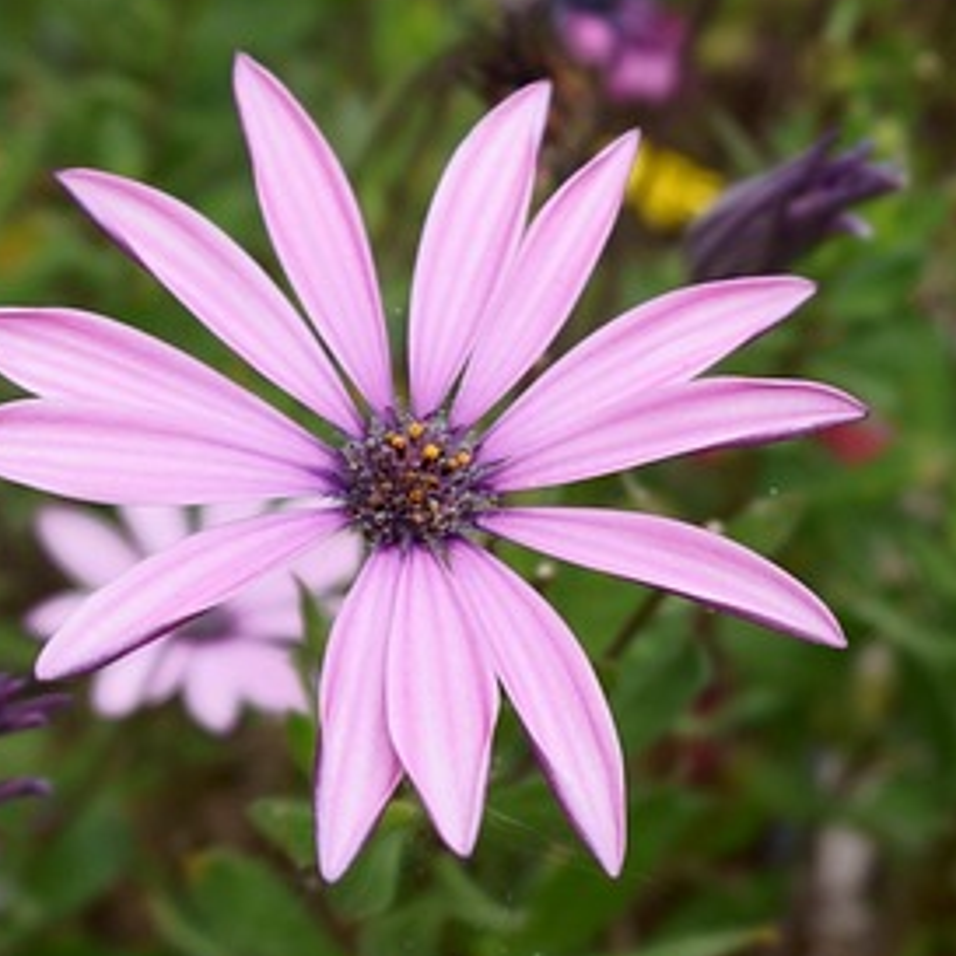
**Question:** Estimate the distance between the camera and the osteospermum flower near (x=400, y=453). Answer in millimetres. Roughly is fine.
**Answer:** 220

**Question:** depth from camera for the light pink striped petal near (x=117, y=453)
Answer in millimetres. Roughly is fine.
**Answer:** 198

**Question:** the depth at the flower disc florets near (x=414, y=481)? Answer in millimetres. Roughly is fine.
**Answer:** 220

**Question:** Depth to the spot at (x=747, y=225), please. Answer in millimetres. Roughly is fine.
**Answer:** 248

**Question:** The spot at (x=313, y=309) — depth? Answer in millimetres. Roughly is fine.
**Answer:** 212

